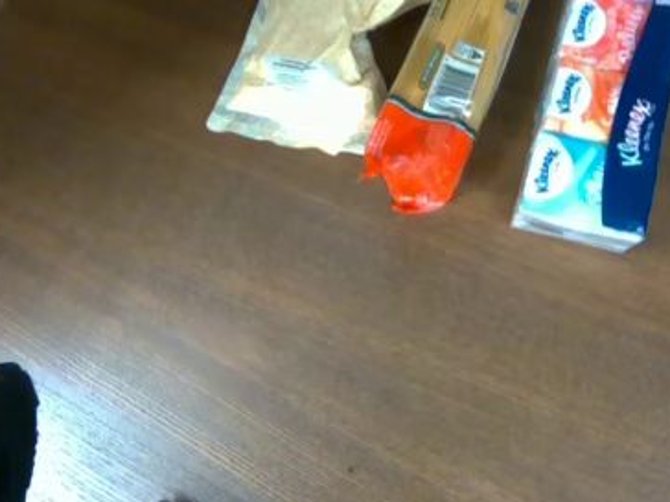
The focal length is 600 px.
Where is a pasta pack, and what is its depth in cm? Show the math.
Pixel: (470, 37)
Opposite edges: (428, 14), (510, 47)
Size in pixels = sqrt((510 - 428)^2 + (47 - 14)^2) = 88 px
Real size: about 6.4 cm
Depth = focal length * real size / size in pixels = 600 * 6.4 / 88 = 43.6 cm
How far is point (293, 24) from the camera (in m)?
0.449
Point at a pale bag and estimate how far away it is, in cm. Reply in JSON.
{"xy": [315, 28], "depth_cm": 44.2}
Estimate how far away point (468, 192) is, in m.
0.418
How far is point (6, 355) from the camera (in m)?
0.426
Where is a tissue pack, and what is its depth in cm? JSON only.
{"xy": [617, 57], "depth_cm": 37.8}
